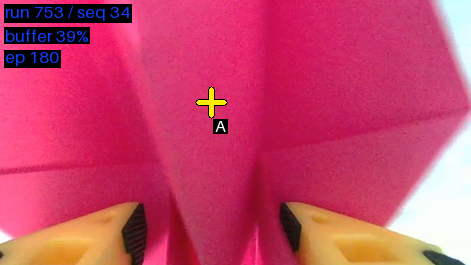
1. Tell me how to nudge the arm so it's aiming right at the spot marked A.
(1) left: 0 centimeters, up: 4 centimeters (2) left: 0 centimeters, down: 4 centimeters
(1) left: 0 centimeters, up: 4 centimeters
